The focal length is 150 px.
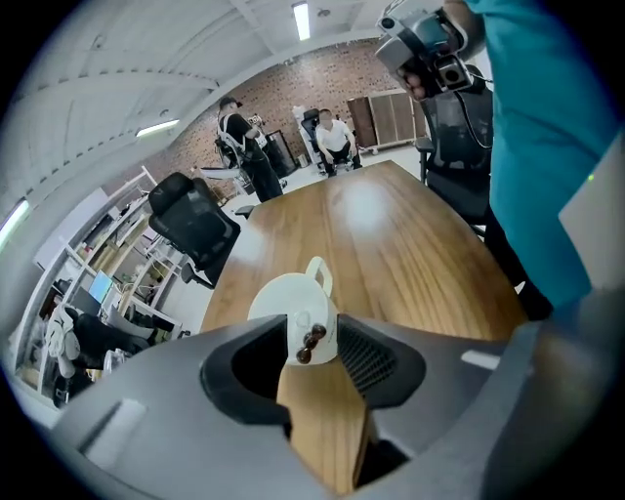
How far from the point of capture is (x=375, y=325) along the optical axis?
83 millimetres

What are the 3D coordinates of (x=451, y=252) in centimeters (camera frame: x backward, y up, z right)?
(-22.6, -0.7, 26.3)

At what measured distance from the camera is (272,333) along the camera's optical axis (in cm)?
8.7

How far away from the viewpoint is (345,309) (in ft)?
0.797

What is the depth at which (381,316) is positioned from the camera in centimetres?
21.4

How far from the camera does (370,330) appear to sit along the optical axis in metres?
0.079

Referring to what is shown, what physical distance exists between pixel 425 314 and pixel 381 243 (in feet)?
0.536

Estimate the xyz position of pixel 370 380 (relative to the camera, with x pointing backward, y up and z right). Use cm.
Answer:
(-7.1, -8.3, 3.5)

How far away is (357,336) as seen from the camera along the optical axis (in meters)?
0.087

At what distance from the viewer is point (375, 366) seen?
0.067m

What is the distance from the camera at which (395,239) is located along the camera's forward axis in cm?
29.4

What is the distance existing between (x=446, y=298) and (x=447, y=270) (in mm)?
55

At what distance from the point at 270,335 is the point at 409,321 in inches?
8.40

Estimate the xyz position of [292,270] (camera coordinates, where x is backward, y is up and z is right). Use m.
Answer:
(-0.338, -0.052, -0.054)

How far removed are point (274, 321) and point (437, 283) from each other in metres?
0.263

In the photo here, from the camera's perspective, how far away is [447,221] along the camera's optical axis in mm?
268
